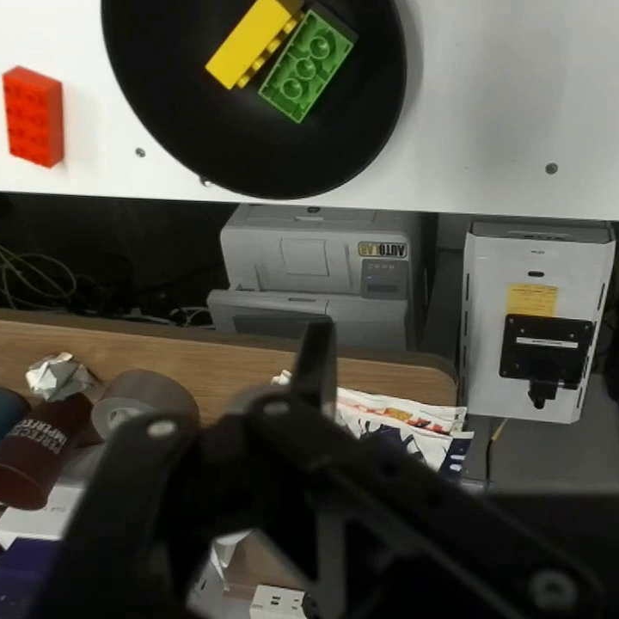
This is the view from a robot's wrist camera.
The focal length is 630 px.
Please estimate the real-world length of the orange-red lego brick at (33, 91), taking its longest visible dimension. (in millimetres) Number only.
64

